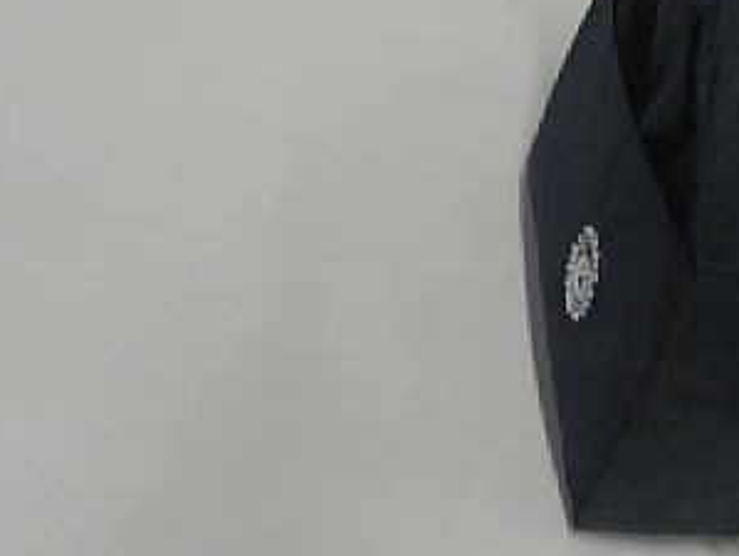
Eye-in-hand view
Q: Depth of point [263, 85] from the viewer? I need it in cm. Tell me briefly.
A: Approximately 52.0 cm.
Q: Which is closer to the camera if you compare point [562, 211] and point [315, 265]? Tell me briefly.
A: Point [562, 211] sits closer.
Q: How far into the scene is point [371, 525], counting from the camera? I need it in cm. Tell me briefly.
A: The depth is 38.4 cm.
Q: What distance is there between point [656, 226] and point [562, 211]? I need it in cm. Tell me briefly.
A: My estimate is 6.4 cm.
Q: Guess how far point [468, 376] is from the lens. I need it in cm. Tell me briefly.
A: Approximately 41.9 cm.
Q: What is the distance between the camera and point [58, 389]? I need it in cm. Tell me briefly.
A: Its depth is about 42.3 cm.
